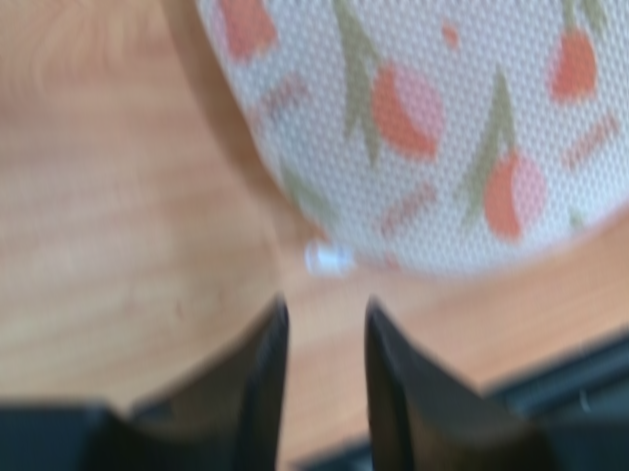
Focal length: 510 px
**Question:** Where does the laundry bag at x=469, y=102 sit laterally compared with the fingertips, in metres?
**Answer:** 0.043 meters right

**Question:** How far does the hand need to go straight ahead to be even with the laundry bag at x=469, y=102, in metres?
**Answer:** 0.054 meters

